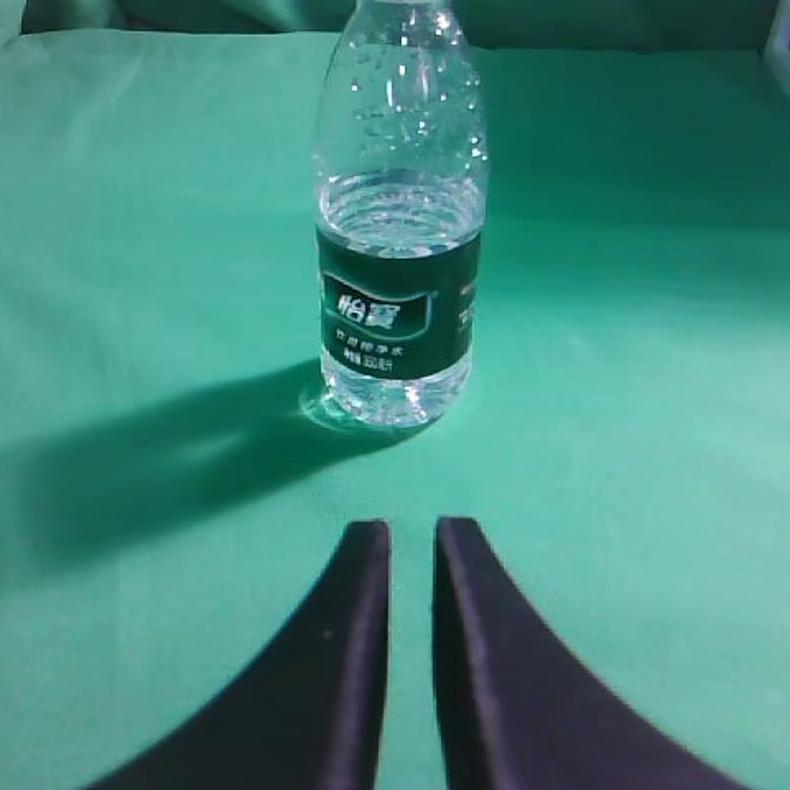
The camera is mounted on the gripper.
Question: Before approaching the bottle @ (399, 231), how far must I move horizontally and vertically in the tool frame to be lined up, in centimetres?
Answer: Left 0.4 cm / up 2.0 cm.

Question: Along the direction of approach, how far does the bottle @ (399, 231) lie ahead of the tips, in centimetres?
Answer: 16.0 cm.

